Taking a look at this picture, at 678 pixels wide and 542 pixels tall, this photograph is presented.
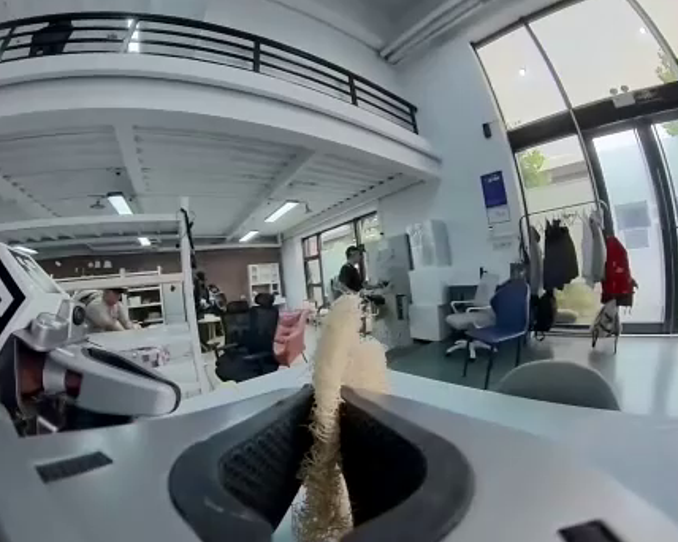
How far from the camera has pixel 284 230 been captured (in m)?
5.367

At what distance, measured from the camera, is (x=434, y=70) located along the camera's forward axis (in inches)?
120.72

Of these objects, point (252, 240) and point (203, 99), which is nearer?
point (203, 99)

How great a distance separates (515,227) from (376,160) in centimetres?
191.8

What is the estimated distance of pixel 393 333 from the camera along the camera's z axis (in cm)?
366.1

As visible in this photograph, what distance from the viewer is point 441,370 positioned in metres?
2.187

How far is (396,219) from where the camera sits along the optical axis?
4.000m

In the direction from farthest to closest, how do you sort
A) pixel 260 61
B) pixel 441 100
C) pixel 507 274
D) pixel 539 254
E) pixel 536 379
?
pixel 441 100
pixel 507 274
pixel 539 254
pixel 260 61
pixel 536 379

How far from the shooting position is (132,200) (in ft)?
8.958

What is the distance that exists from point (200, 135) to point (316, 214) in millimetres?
3242

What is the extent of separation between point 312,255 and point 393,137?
310.5 cm

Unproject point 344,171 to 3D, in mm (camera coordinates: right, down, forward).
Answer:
(93, -1519, 3504)

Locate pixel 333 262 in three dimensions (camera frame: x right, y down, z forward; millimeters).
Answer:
(-120, -192, 5257)

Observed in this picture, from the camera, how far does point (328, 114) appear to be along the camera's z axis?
85.85 inches

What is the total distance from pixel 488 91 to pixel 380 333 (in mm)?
4005

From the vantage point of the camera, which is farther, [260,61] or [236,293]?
[236,293]

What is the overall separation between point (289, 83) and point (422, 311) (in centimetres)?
310.1

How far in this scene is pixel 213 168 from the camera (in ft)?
9.167

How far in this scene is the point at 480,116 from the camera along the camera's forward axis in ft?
8.928

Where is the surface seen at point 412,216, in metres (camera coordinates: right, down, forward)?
(1.201, -0.886, 3.758)

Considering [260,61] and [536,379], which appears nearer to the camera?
[536,379]

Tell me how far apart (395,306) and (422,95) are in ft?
11.401

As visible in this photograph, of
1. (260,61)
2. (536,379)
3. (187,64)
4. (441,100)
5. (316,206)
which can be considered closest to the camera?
(536,379)
